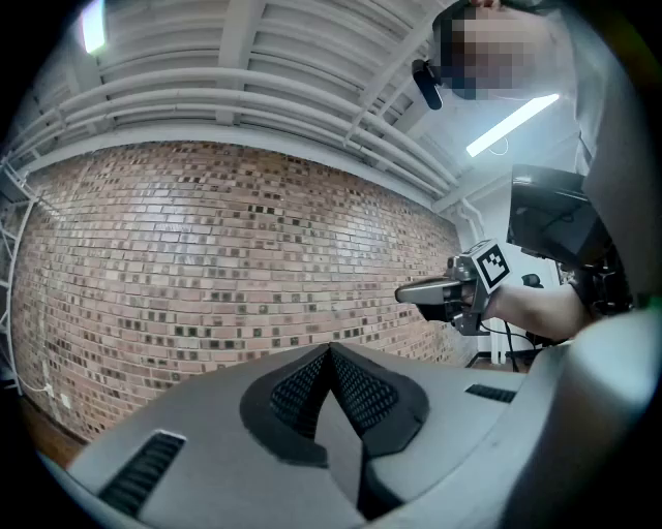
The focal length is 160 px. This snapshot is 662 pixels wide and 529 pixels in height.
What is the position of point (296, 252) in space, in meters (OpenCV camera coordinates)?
(-0.212, -0.063, 0.943)

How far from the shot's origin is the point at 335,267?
1.037 metres

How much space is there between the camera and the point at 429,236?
5.789ft

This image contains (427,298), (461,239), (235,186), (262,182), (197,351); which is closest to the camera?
(427,298)

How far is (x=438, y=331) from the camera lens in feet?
4.518

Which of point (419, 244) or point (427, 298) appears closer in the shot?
point (427, 298)

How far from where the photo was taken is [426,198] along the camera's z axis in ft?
6.740

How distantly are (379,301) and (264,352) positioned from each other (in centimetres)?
83.5

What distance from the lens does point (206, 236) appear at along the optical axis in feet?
2.397

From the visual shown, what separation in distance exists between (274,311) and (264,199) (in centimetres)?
70.5

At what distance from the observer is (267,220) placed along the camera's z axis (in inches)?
35.99

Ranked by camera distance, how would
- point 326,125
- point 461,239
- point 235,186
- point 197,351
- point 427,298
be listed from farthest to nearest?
point 461,239, point 326,125, point 235,186, point 197,351, point 427,298

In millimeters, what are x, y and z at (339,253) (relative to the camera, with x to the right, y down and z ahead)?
(61, -64, 1080)

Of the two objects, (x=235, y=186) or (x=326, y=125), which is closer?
(x=235, y=186)

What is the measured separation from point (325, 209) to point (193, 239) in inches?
34.68

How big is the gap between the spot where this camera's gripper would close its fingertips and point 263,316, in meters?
0.783

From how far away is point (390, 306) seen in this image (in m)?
1.157

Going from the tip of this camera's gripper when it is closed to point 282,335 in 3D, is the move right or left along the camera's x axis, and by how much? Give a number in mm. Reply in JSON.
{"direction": "left", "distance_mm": 266}

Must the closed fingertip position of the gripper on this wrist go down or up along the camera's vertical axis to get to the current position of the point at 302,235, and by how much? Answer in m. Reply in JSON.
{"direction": "up", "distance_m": 0.234}

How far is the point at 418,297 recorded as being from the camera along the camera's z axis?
21.4 centimetres

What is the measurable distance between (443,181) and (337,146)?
1457 mm

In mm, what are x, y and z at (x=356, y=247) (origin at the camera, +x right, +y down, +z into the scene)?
(191, -116, 1162)

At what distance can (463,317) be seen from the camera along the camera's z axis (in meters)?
0.195

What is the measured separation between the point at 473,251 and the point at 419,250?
5.046 ft

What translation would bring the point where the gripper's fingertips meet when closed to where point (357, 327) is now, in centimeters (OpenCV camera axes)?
(16.7, 37.3, 87.4)

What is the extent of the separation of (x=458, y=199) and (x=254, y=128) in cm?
258.7
